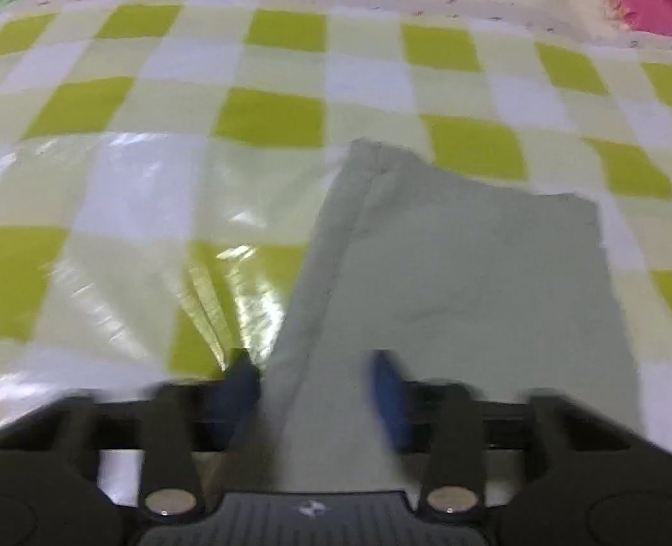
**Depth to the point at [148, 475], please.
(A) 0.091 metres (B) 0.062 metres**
B

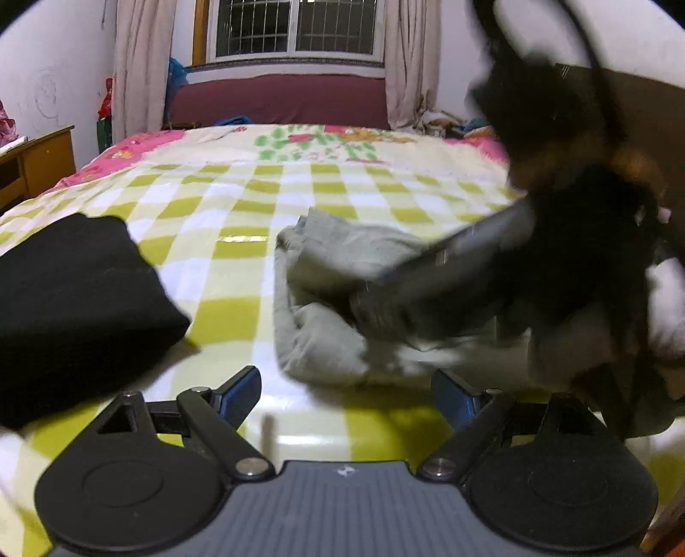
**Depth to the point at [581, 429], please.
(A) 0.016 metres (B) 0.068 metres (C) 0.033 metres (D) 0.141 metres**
B

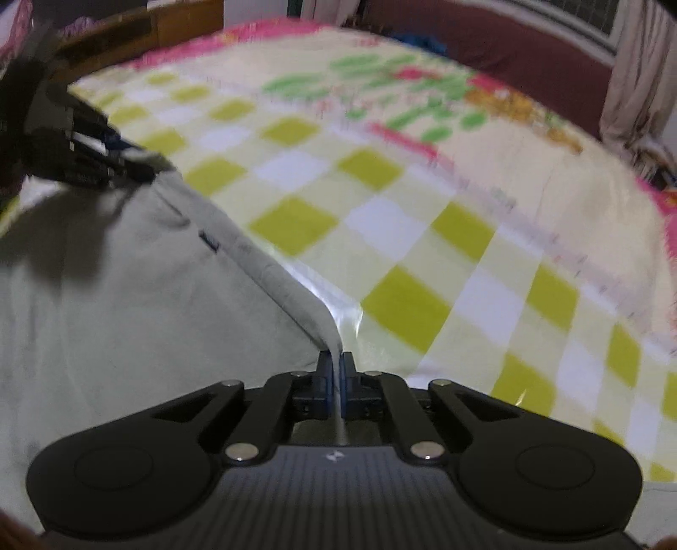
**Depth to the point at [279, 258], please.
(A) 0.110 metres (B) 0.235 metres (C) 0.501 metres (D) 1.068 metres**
B

